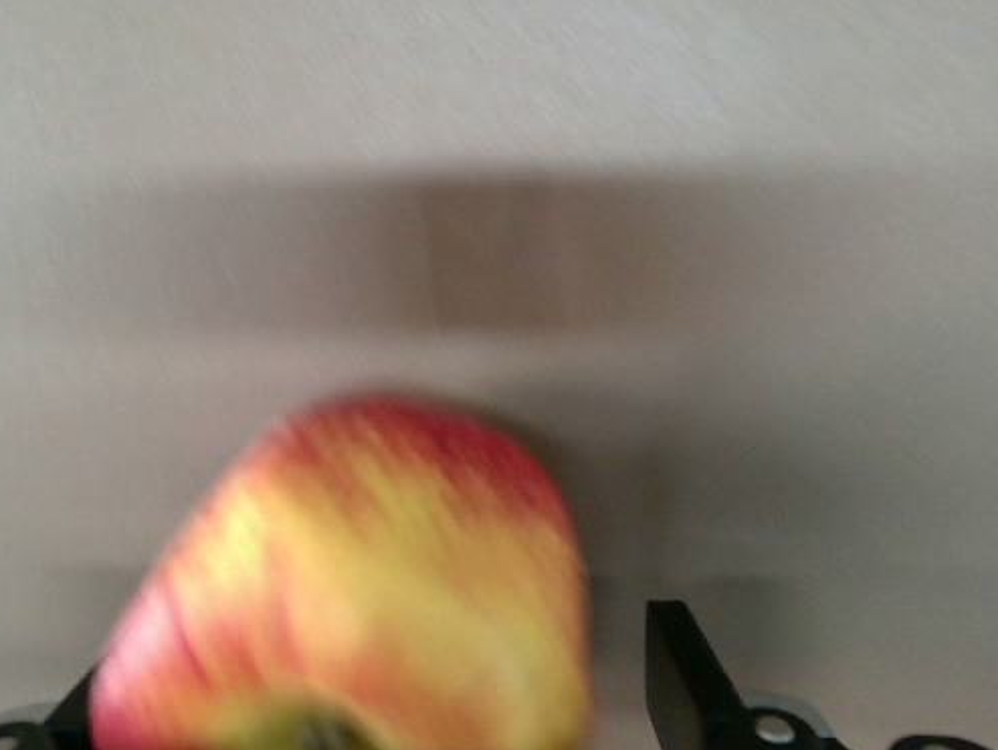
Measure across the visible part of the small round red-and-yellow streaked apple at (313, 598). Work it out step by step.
Physical size ≈ 7.1 cm
Opposite edges: (136, 598), (584, 598)
Size in the image = 584 - 136 = 448 px
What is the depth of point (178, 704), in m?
0.111
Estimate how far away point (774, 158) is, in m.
0.133
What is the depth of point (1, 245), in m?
0.147
